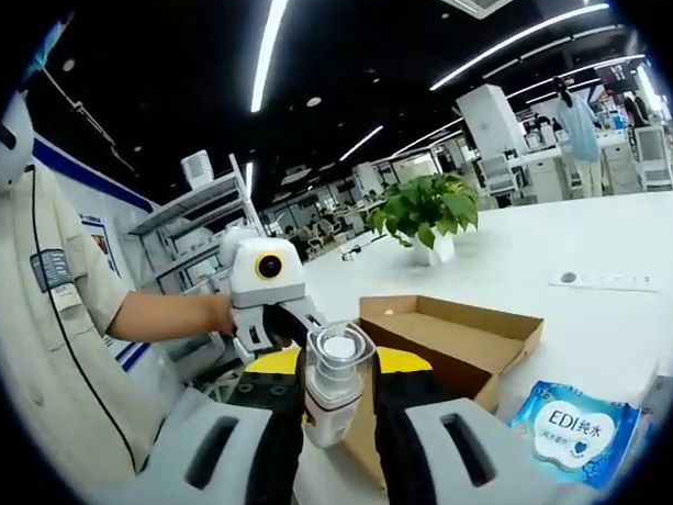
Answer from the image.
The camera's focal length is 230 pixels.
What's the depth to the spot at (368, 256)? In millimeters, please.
1211 mm, roughly.
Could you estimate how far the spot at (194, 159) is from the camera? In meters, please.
Close to 2.027 m.
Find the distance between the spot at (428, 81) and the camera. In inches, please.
121.6 in from the camera.
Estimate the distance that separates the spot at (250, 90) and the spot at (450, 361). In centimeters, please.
Straight line: 297.1 cm.
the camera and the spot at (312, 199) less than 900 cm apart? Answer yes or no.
Yes.
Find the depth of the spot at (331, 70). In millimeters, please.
Around 2285 mm.
